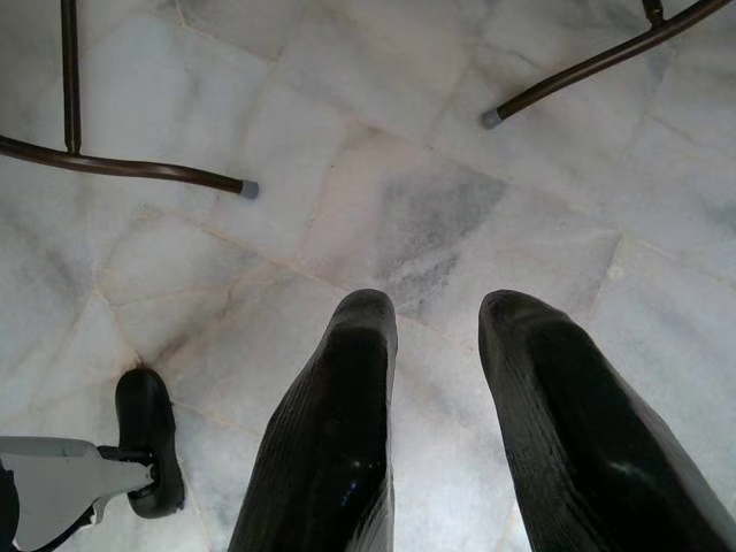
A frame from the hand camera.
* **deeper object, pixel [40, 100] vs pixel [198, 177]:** pixel [40, 100]
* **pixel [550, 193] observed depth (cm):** 69.5
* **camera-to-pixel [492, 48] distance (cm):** 74.6
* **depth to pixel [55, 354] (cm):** 66.9
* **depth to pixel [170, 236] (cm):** 69.7
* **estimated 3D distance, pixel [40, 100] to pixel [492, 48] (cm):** 74.3
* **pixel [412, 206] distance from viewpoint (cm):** 69.6
